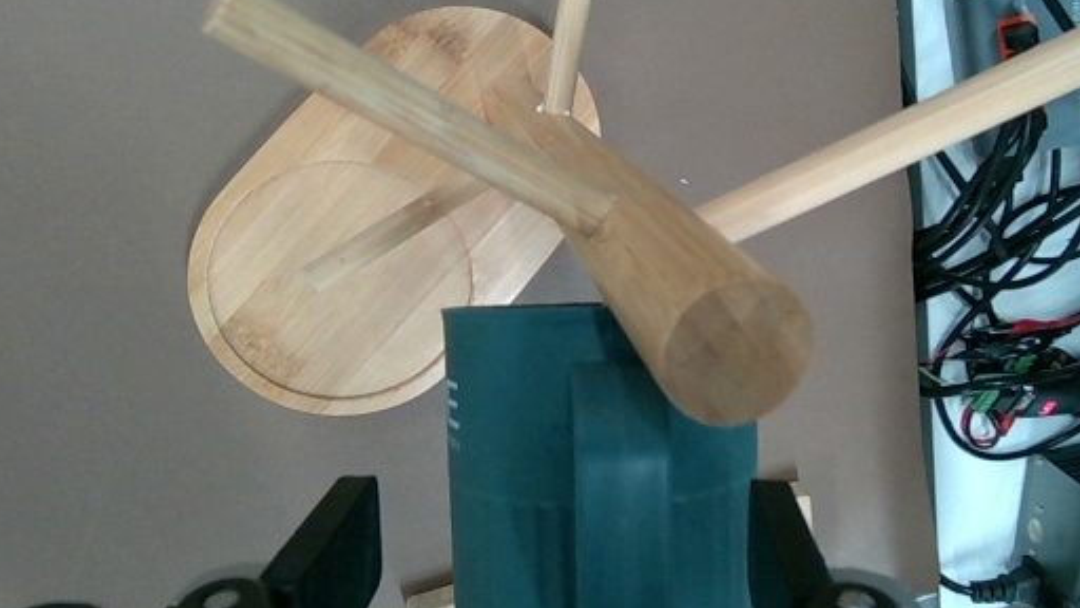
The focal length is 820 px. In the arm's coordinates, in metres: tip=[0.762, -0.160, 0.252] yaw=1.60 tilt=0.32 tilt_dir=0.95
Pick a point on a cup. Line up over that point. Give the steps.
Cup: pixel (598, 560)
Where the gripper would land: (562, 542)
Error right in the image ~ 0.004 m
Error up in the image ~ 0.007 m (measured in the arm's xy plane; from this camera angle, the point appears below the landing spot)
Image right, in the arm's axes = (cos(yaw), sin(yaw)) = (cos(1.60), sin(1.60)) = (-0.029, 1.000)
Image up, in the arm's axes = (-sin(yaw), cos(yaw)) = (-1.000, -0.029)
Move = error right * image right + error up * image up = 0.004 * (-0.029, 1.000) + 0.007 * (-1.000, -0.029) = (-0.007, 0.004) m
New position = tip + move = (0.762, -0.160) + (-0.007, 0.004) = (0.755, -0.156) m
Length of the move = sqrt((-0.007)**2 + 0.004**2) = 0.008 m
Lined up to begin with (within 0.02 m)? 0.008 < 0.02, so yes
